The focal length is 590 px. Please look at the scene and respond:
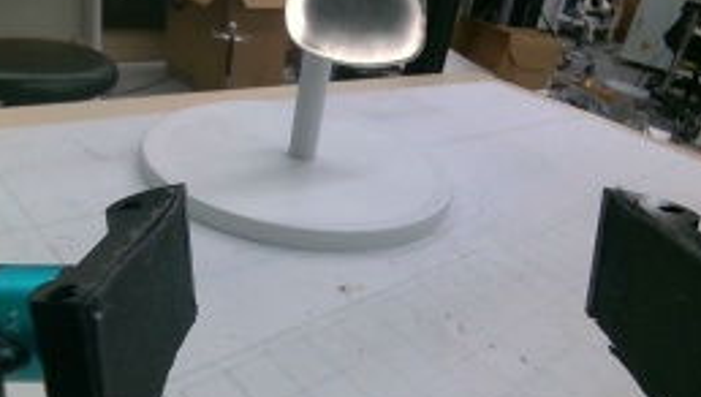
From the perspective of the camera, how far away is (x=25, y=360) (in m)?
0.072

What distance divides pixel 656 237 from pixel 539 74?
3.108 meters

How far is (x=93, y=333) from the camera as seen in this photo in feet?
0.217

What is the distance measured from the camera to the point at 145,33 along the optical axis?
8.544 ft

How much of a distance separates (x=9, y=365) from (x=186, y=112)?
384 millimetres

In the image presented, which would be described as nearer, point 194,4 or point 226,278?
point 226,278

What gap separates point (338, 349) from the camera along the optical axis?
0.252 m

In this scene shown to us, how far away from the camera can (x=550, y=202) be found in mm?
437

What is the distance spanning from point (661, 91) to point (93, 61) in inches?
144.17

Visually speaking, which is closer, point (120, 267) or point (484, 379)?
point (120, 267)

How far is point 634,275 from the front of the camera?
9.3cm

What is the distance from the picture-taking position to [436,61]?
1569mm

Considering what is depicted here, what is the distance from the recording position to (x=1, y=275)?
0.248ft

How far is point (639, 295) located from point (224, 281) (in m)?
0.217

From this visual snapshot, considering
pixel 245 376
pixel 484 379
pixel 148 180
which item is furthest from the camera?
pixel 148 180

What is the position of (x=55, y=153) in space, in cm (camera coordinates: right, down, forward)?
(-18.6, -2.8, 36.5)

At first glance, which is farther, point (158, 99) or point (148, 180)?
point (158, 99)

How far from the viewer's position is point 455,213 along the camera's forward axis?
1.285 ft

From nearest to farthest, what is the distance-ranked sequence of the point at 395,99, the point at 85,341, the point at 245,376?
1. the point at 85,341
2. the point at 245,376
3. the point at 395,99

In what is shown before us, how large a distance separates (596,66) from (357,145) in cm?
449.3

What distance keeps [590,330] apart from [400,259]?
0.102 m

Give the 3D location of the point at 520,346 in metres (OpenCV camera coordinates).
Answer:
(0.079, 0.069, 0.276)

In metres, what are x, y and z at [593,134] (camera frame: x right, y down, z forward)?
(0.253, -0.067, 0.621)
